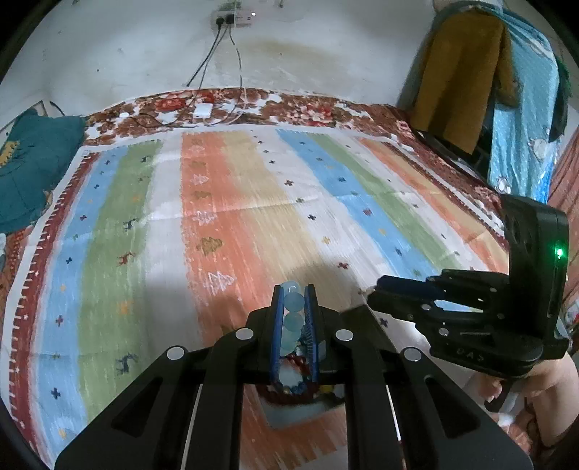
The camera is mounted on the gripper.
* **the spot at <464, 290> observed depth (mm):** 143
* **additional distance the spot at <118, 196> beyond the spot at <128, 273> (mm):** 103
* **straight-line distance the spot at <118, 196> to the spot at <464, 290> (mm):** 578
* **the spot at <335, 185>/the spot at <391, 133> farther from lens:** spot at <391, 133>
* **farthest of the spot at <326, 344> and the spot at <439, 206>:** spot at <439, 206>
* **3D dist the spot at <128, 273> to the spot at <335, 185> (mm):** 471
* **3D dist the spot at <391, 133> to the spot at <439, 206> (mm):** 616
